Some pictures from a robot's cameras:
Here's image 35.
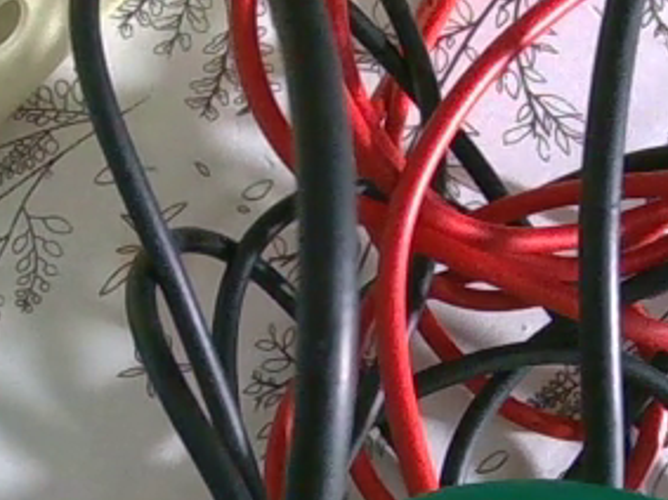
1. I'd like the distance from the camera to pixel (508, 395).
12.7 centimeters
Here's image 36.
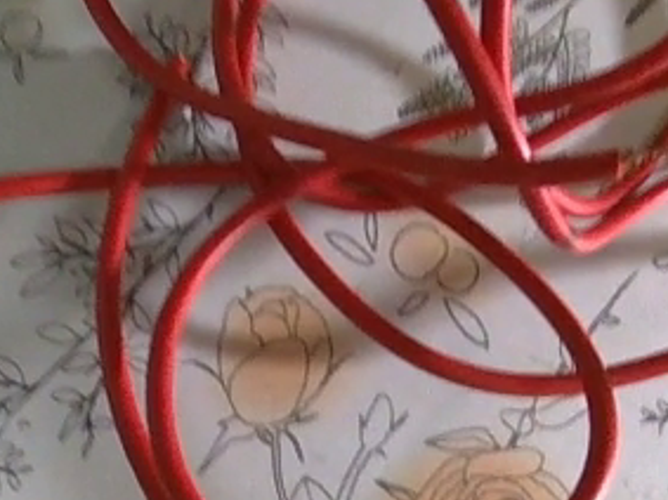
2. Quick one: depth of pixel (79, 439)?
11.6 centimeters
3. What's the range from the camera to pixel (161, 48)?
13.2 centimeters
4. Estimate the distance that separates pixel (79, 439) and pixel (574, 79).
9.2 centimeters
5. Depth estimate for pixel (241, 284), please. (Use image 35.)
13.3 centimeters
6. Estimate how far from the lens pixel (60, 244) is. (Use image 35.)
14.2 centimeters
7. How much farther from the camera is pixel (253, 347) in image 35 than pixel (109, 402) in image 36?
2.1 centimeters
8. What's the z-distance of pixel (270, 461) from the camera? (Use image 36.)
12.1 centimeters
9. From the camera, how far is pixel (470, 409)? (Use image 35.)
12.7 centimeters
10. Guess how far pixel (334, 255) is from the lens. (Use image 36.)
13.0 centimeters
